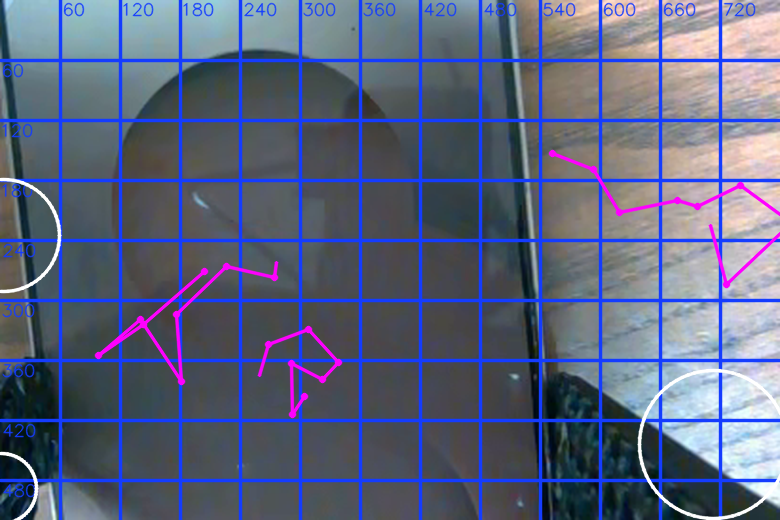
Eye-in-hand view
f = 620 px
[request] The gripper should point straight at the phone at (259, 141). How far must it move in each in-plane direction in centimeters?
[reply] Left: 0.5cm, up: 3.9cm
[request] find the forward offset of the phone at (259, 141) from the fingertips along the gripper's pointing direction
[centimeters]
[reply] About 1.6cm
